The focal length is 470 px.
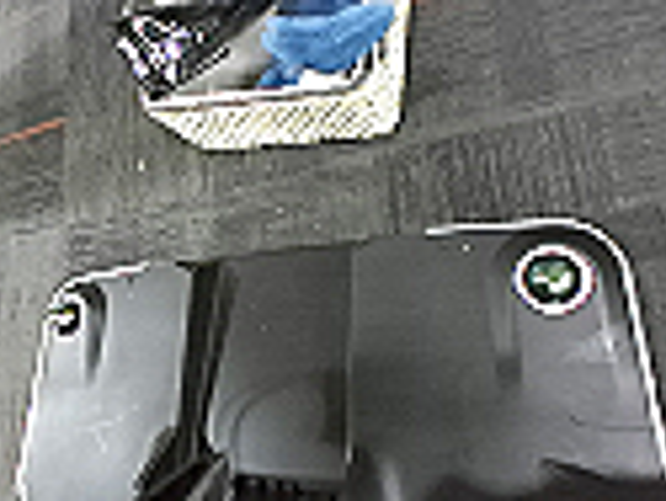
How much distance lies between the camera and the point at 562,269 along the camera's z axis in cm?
39.0

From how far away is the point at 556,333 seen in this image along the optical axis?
1.238 feet

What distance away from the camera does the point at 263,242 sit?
2.640 feet

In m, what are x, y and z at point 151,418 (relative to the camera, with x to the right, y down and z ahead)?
(-0.195, 0.180, 0.485)

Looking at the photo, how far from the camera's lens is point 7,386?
960 millimetres

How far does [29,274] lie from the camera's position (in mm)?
990

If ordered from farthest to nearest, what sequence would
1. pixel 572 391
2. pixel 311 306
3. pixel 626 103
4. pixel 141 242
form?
1. pixel 141 242
2. pixel 626 103
3. pixel 311 306
4. pixel 572 391

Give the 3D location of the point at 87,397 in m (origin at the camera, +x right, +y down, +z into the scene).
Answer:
(-0.285, 0.170, 0.519)

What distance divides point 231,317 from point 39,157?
2.697 ft

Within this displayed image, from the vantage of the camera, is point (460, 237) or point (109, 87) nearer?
point (460, 237)

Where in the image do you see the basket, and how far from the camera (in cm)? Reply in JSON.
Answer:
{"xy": [269, 125], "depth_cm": 73.7}

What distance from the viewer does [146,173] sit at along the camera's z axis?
36.21 inches

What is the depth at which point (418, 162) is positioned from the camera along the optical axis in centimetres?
73.6

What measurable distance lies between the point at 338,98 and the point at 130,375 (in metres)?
0.44

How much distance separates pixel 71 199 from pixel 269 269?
69.0 cm

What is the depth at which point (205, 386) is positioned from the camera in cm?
49.9

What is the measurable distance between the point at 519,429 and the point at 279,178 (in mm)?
572

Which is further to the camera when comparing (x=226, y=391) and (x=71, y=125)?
(x=71, y=125)
